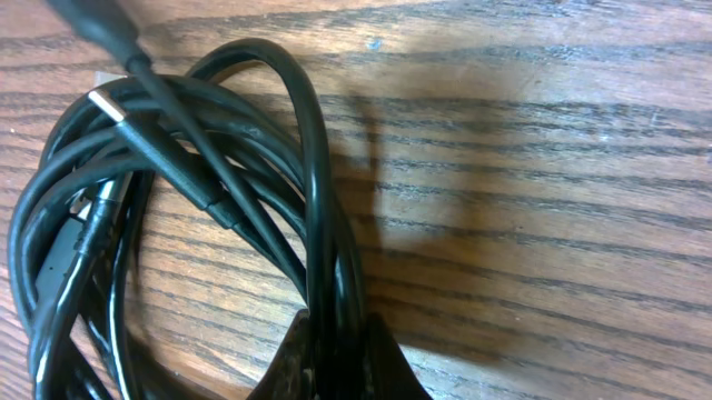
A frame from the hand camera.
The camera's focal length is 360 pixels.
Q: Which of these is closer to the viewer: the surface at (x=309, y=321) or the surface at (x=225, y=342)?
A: surface at (x=309, y=321)
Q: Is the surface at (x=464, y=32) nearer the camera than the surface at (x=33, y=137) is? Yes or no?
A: Yes
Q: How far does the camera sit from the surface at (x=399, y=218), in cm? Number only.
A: 9.4
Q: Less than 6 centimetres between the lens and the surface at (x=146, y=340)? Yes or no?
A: No
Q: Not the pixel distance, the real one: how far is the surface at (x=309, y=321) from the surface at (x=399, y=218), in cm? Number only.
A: 3.5
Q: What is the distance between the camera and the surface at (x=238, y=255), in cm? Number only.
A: 10.9
